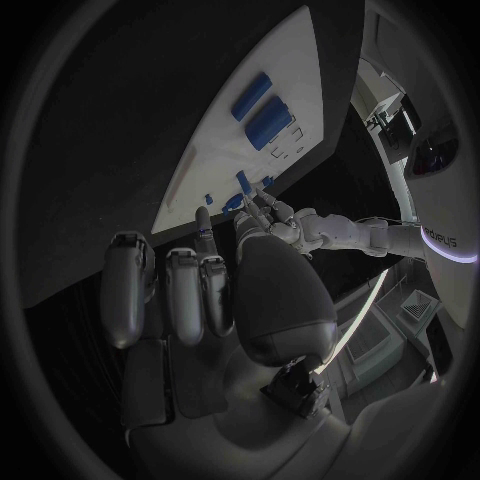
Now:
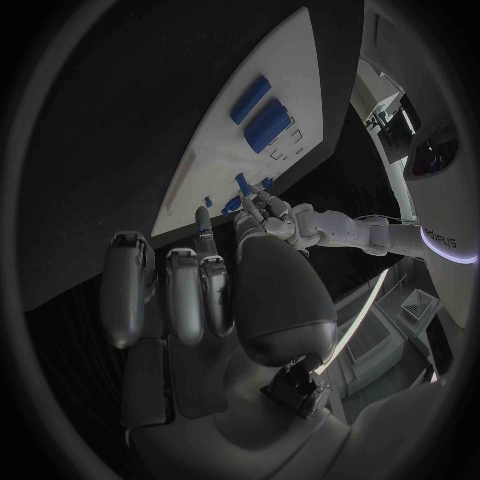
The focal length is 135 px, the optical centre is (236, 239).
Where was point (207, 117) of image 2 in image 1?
[208, 114]
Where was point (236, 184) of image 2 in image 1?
[237, 182]
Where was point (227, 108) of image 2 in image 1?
[228, 105]
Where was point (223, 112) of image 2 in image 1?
[224, 109]
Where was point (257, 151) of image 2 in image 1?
[258, 148]
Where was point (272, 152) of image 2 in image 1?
[273, 150]
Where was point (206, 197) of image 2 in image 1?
[207, 194]
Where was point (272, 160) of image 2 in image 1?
[273, 158]
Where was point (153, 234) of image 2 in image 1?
[153, 231]
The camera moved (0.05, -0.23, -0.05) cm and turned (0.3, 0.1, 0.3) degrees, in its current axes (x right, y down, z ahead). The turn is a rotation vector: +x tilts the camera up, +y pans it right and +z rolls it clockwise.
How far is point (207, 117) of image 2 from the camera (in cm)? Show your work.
Match in image 1: (208, 114)
Lens distortion: too large to triangulate
Depth ≈ 11.5 cm
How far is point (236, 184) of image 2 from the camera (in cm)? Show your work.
Match in image 1: (237, 182)
Lens distortion: too large to triangulate
Depth ≈ 28.8 cm
